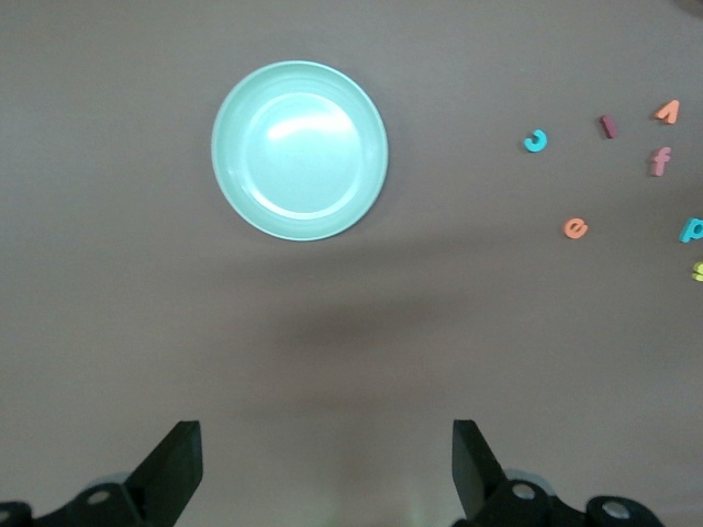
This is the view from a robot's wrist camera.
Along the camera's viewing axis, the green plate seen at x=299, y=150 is 50 centimeters out.
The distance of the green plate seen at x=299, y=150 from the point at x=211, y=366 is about 30 centimeters.
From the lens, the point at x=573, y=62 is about 48 centimeters away.
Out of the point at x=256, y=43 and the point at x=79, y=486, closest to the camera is the point at x=256, y=43.
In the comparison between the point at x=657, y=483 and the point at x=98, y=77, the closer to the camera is the point at x=98, y=77.
